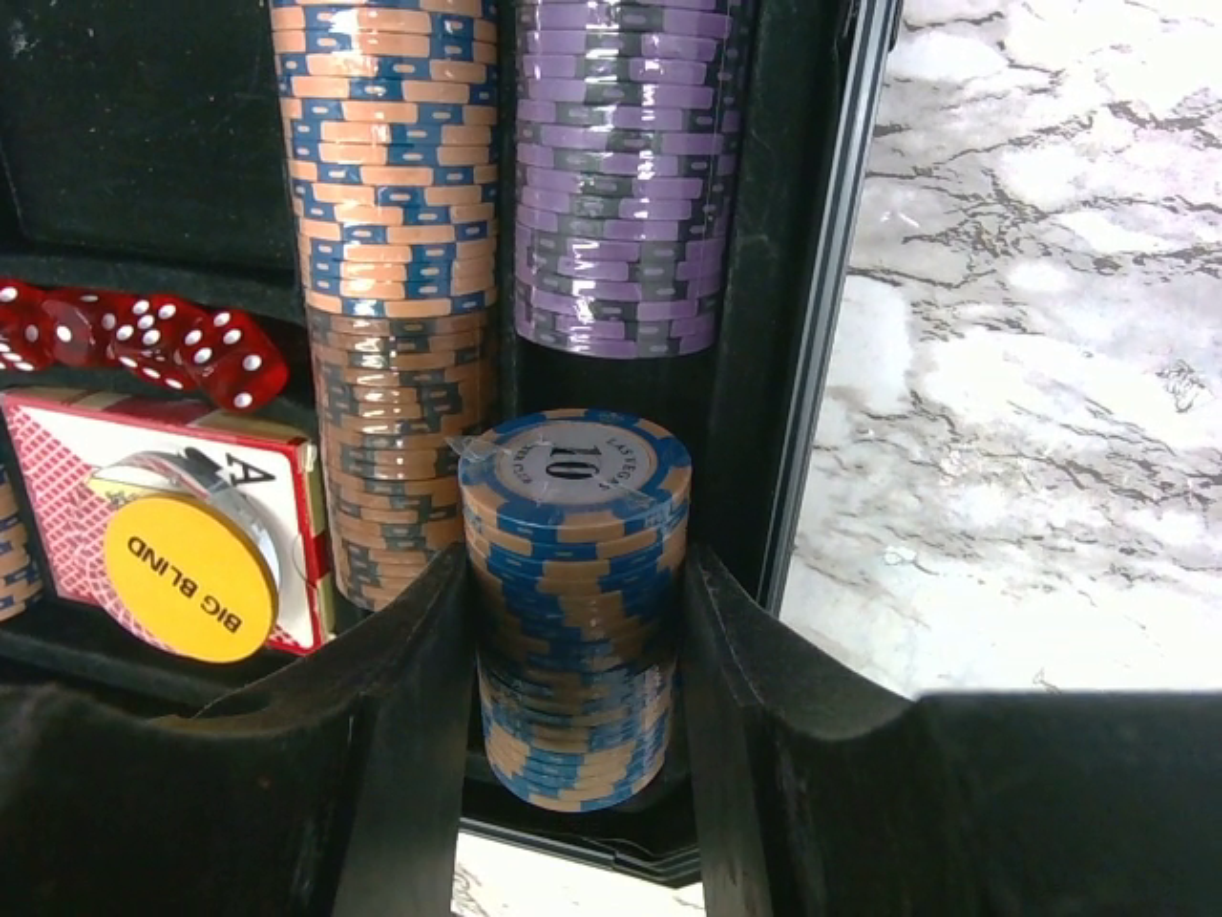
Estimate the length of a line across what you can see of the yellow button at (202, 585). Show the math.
Physical size ≈ 4.8 cm
Opposite edges: (113, 514), (267, 637)
Size in pixels = √((267 - 113)² + (637 - 514)²) = 197 px
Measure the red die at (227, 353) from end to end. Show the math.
Physical size ≈ 2.3 cm
Opposite edges: (204, 322), (266, 404)
Size in pixels = √((266 - 204)² + (404 - 322)²) = 103 px
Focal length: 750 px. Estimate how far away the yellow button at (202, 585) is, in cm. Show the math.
Depth = focal length · physical size / size in pixels = 750 · 4.8 / 197 = 18.3 cm
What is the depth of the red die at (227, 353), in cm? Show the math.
Depth = focal length · physical size / size in pixels = 750 · 2.3 / 103 = 16.7 cm
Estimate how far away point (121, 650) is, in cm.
21.2
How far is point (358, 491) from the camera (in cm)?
15.7
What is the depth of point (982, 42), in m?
0.14
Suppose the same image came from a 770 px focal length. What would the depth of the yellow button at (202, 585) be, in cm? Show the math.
Depth = focal length · physical size / size in pixels = 770 · 4.8 / 197 = 18.8 cm
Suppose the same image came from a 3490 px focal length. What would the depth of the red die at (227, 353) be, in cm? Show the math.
Depth = focal length · physical size / size in pixels = 3490 · 2.3 / 103 = 77.9 cm
